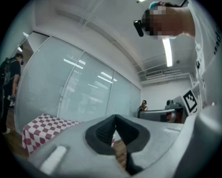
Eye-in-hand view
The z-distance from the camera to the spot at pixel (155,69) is 244 centimeters.
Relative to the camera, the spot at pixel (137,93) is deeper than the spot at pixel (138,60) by 56 centimeters.
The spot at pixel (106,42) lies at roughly 169 centimeters from the camera.
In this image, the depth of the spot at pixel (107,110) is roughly 145 centimeters.
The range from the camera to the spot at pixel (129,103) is 213 centimeters.
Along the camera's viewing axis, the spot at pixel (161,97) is 222 centimeters out.
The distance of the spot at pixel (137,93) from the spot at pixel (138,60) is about 176 centimeters.
